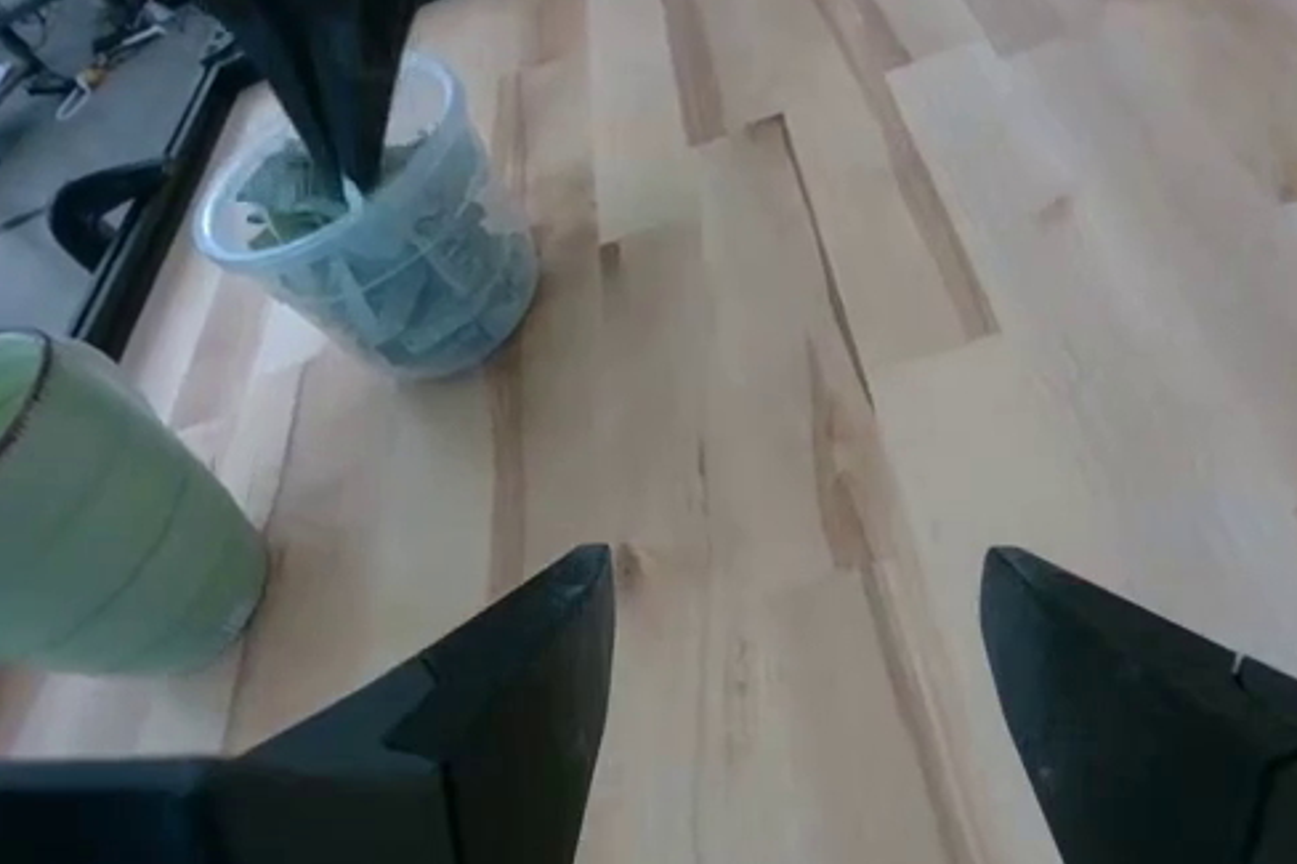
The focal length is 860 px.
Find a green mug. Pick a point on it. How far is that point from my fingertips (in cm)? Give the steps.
Where the fingertips would meet: pixel (802, 585), depth: about 11.0 cm
Green mug: pixel (62, 543), depth: about 23.4 cm
Forward = object depth - fingertip depth = 23.4 - 11.0 = 12.4 cm
Right of the fingertips: about -19.1 cm
Down from the fingertips: about 1.1 cm
Total distance = sqrt(forward^2 + right^2 + down^2) = sqrt(12.4^2 + (-19.1)^2 + 1.1^2) = 22.8 cm
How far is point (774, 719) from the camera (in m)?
0.217
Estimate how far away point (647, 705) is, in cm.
23.1
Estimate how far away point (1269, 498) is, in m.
0.206
